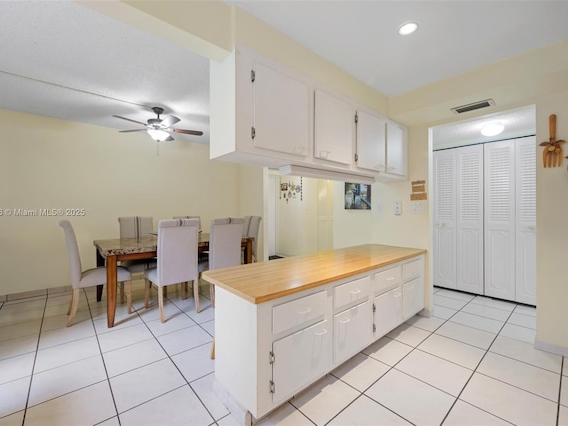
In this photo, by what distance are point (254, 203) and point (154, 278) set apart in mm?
2482

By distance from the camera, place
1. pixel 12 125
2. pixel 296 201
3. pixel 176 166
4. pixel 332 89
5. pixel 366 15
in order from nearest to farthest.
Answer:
pixel 366 15, pixel 332 89, pixel 12 125, pixel 176 166, pixel 296 201

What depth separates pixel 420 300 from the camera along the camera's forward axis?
2.66 m

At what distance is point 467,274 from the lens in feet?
11.6

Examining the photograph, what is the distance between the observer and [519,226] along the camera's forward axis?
3.16 metres

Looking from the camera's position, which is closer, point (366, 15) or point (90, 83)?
point (366, 15)

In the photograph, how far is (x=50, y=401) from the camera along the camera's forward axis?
150 cm

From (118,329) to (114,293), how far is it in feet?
1.13

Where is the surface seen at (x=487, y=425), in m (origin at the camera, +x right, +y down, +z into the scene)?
(1.07, 1.12, 1.38)

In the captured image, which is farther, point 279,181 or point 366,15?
point 279,181

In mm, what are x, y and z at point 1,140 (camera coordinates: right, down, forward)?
(-3580, -917, 3127)

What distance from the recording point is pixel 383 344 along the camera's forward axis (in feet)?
7.23

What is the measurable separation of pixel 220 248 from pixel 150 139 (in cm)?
257

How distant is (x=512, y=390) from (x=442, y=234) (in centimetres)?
241

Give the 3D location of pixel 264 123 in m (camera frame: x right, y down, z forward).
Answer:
(-0.13, -0.56, 1.61)

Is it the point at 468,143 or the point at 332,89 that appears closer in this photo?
the point at 332,89

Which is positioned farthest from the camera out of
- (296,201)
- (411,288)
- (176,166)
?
(296,201)

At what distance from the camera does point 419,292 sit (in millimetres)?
2631

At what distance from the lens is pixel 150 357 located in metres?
1.98

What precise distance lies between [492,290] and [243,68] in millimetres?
3906

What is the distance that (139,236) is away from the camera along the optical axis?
376 centimetres

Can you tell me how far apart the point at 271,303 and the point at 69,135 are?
4.08 meters

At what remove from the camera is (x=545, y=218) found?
7.03 ft
